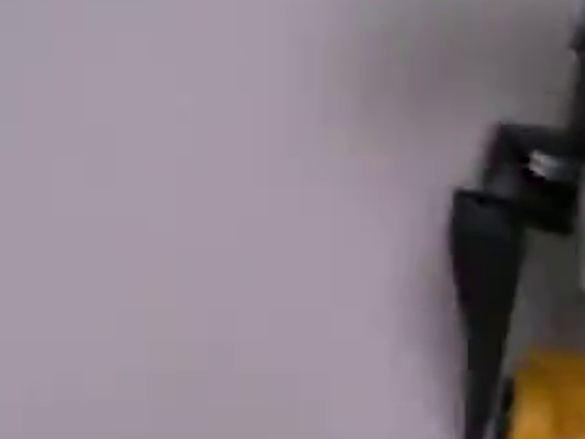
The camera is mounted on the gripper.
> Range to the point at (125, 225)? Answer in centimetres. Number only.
30.2
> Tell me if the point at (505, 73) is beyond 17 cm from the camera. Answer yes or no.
yes
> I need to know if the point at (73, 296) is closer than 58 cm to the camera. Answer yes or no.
yes
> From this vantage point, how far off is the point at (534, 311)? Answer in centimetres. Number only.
26.6
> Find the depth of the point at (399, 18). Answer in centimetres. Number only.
32.4
